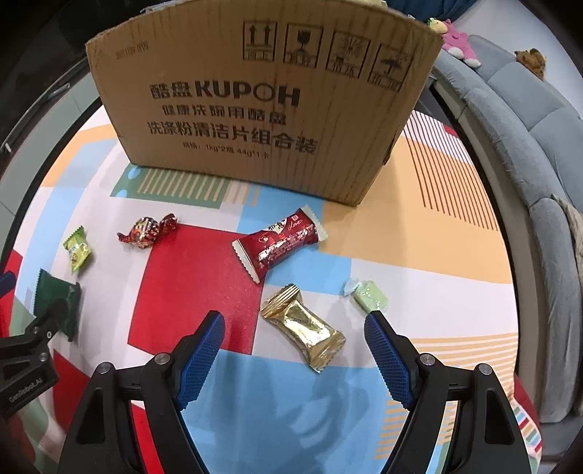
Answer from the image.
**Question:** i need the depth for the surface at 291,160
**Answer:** Roughly 0.15 meters

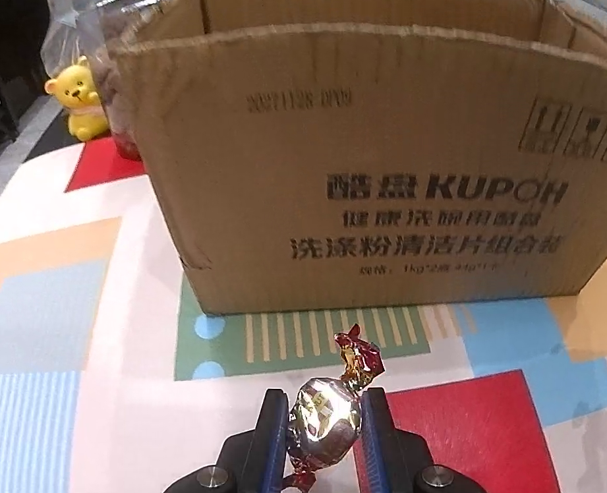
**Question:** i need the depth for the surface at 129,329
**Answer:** Roughly 0.22 meters

